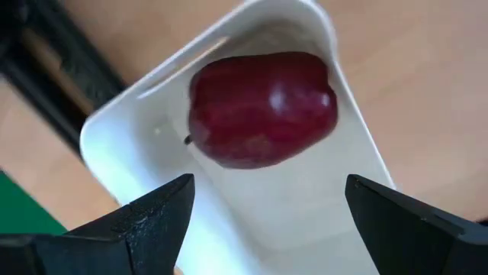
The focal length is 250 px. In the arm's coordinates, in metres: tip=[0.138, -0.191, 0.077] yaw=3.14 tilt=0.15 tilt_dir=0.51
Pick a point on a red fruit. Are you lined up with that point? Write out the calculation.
Red fruit: at (263, 111)
Spot straight below the gripper: (271, 160)
Offset right in the picture ≈ -0.004 m
Offset up in the picture ≈ 0.027 m
Picture right, in the arm's axes = (cos(yaw), sin(yaw)) = (cos(3.14), sin(3.14)) = (-1.000, 0.002)
Picture up, in the arm's axes = (-sin(yaw), cos(yaw)) = (-0.002, -1.000)
Move = offset right · picture right + offset up · picture up = -0.004 · (-1.000, 0.002) + 0.027 · (-0.002, -1.000) = (0.004, -0.027) m
New position = tip + move = (0.138, -0.191) + (0.004, -0.027) = (0.142, -0.218) m
Length of the move = √(0.004² + (-0.027)²) = 0.027 m
Lined up (within 0.02 m)? 0.027 ≥ 0.02, so no
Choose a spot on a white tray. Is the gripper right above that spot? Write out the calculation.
White tray: at (271, 228)
Spot straight below the gripper: (271, 160)
Offset right in the picture ≈ 0.001 m
Offset up in the picture ≈ -0.108 m
Picture right, in the arm's axes = (cos(yaw), sin(yaw)) = (cos(3.14), sin(3.14)) = (-1.000, 0.002)
Picture up, in the arm's axes = (-sin(yaw), cos(yaw)) = (-0.002, -1.000)
Move = offset right · picture right + offset up · picture up = 0.001 · (-1.000, 0.002) + (-0.108) · (-0.002, -1.000) = (-0.001, 0.108) m
New position = tip + move = (0.138, -0.191) + (-0.001, 0.108) = (0.137, -0.083) m
Length of the move = √((-0.001)² + 0.108²) = 0.108 m
Lined up (within 0.02 m)? 0.108 ≥ 0.02, so no
